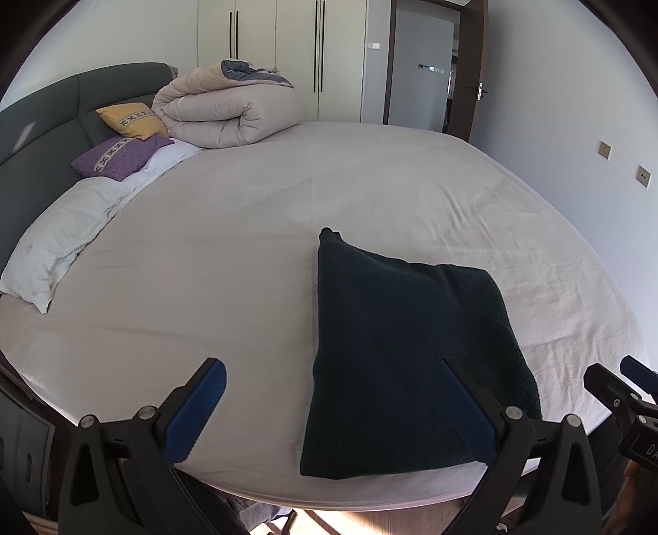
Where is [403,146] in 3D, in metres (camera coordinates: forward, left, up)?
(0.856, -0.288, 0.544)

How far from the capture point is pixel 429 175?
632 mm

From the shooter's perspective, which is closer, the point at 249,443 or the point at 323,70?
the point at 249,443

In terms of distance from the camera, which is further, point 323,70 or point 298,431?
point 323,70

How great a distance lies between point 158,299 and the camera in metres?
0.300

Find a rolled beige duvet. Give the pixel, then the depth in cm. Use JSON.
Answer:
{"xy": [230, 111], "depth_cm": 78.4}

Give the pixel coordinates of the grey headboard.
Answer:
(37, 136)

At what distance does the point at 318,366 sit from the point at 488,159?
1.134 metres

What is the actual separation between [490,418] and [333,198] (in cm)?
50.1

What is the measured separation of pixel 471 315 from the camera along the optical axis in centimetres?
26.6

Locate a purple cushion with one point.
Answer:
[119, 159]

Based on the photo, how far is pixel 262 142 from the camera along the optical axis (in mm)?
885

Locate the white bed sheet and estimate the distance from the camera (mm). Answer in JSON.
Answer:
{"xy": [247, 247], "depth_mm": 383}

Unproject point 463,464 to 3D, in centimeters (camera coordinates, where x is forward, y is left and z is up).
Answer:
(16.4, -12.3, -16.4)

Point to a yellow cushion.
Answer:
[132, 119]

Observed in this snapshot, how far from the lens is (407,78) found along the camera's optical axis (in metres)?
2.381

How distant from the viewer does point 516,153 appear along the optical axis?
1.320m

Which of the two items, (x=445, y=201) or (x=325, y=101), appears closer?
(x=445, y=201)

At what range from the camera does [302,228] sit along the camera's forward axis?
1.384 ft

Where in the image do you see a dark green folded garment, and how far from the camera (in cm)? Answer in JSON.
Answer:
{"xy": [411, 350], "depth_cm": 23.6}

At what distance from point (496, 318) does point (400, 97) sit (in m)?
3.479

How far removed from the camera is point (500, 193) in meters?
0.587

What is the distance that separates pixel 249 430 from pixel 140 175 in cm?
92.3
